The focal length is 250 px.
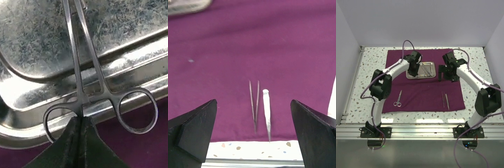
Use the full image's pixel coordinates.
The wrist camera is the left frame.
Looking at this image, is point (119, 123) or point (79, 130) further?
point (119, 123)

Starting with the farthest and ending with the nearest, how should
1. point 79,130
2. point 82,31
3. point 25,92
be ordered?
1. point 25,92
2. point 82,31
3. point 79,130

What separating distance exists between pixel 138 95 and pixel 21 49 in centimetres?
8.0

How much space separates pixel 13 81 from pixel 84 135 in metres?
0.076

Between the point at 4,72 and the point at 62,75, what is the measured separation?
0.038 meters

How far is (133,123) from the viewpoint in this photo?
0.167m

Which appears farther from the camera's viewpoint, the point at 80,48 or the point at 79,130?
the point at 80,48

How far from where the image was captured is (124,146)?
0.166 metres

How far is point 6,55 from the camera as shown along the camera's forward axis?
158mm

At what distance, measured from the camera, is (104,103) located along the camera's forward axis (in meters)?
0.157

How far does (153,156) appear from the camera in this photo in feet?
0.589

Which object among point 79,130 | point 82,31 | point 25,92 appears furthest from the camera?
point 25,92

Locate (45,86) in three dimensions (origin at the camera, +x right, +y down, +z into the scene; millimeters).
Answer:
(-25, 2, 167)

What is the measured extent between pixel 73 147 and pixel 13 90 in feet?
0.281

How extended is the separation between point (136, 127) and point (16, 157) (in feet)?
0.305

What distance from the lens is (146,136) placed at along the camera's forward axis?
167 mm

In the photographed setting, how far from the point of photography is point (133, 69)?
0.535 feet

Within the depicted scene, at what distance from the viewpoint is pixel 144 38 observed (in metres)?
0.154

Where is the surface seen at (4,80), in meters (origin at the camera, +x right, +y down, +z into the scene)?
(-0.052, -0.003, 0.165)

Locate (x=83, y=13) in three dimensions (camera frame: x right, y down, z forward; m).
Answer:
(0.000, -0.038, 0.134)

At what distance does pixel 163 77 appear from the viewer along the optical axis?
0.542 feet

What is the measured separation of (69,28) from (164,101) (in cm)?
8.3
